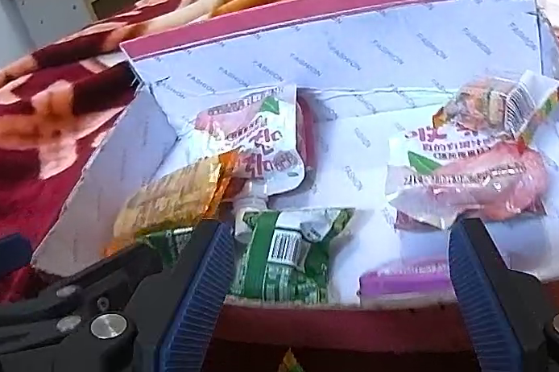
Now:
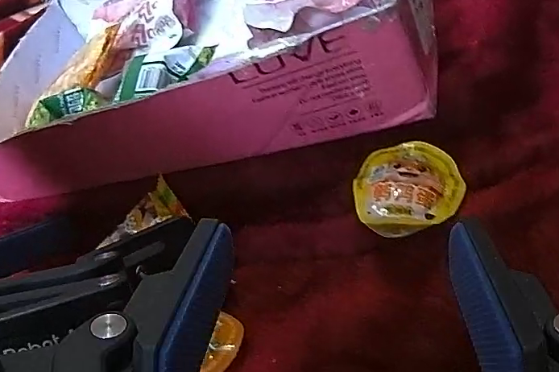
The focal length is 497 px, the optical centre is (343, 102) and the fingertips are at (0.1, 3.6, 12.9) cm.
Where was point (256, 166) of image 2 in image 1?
[399, 363]
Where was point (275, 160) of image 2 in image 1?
[420, 361]
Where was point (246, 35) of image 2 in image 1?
[387, 208]
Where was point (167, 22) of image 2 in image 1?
[288, 158]
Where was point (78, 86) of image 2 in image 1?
[189, 224]
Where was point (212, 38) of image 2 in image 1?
[339, 187]
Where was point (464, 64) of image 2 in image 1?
out of view
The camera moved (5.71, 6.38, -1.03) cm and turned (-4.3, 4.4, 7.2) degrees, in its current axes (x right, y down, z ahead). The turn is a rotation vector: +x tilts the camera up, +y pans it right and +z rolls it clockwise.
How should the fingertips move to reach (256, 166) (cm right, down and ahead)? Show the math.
Match in image 1: (399, 363)
Lens distortion: too large to triangulate
Depth by eye: about 20.5 cm
Right of the camera = (x - centre x) * depth / focal length = (256 - 343) * 20.5 / 497 = -3.6 cm
Down from the camera = (y - centre y) * depth / focal length = (166 - 102) * 20.5 / 497 = 2.6 cm
From the fingertips = (right, down, depth) - fingertips = (-3.6, 2.6, 20.5) - (0.1, 3.6, 12.9) = (-3.7, -1.0, 7.6) cm
Is that point where the fingertips would close? no
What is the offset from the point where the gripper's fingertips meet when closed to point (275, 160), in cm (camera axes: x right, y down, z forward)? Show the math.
Match in image 1: (420, 361)
Lens distortion: too large to triangulate
Depth by eye: about 20.3 cm
Right of the camera = (x - centre x) * depth / focal length = (275 - 343) * 20.3 / 497 = -2.8 cm
Down from the camera = (y - centre y) * depth / focal length = (160 - 102) * 20.3 / 497 = 2.4 cm
From the fingertips = (right, down, depth) - fingertips = (-2.8, 2.4, 20.3) - (0.1, 3.6, 12.9) = (-2.9, -1.2, 7.4) cm
Is that point where the fingertips would close? no
